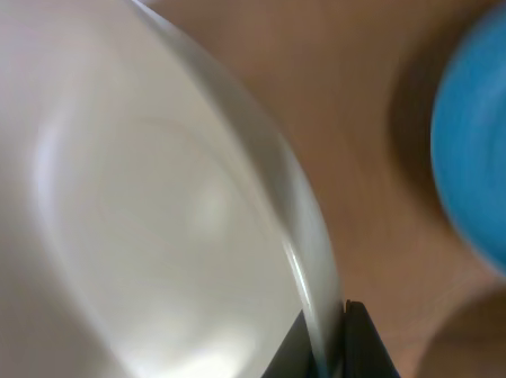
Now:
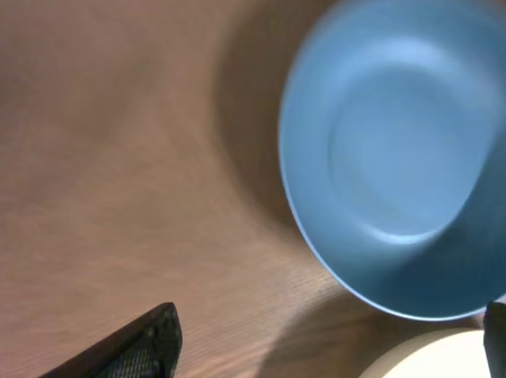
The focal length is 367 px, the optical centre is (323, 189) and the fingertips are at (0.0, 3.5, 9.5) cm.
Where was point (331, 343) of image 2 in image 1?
[497, 335]
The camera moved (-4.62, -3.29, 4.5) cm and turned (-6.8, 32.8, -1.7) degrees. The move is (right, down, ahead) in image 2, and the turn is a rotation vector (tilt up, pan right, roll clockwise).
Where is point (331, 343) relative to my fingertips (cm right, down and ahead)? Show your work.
Match in image 1: (497, 335)
Lens distortion: small
Without the rotation = (497, 335) rotated by (6.8, -32.8, 1.7) degrees = (270, 277)
Disparity in y = 277 − 343 = -66 px
Pixels from centre = 277 − 189 = 88 px
Depth = (focal length × move down − pixels from centre × move ahead) ÷ disparity = (367 × (-3.29) − 88 × 4.5) ÷ (-66) = (-1207.43 − 396) ÷ (-66) = -1603.43 ÷ (-66) = 24.3 cm
Right of the camera = (x − centre x) × depth ÷ focal length = (331 − 323) × 24.3 ÷ 367 = 0.5 cm
Down from the camera = (y − centre y) × depth ÷ focal length = (343 − 189) × 24.3 ÷ 367 = 10.2 cm
From the fingertips = (right, down, depth) − fingertips = (0.5, 10.2, 24.3) − (0.0, 3.5, 9.5) = (0.5, 6.7, 14.8) cm
Between the fingers? no
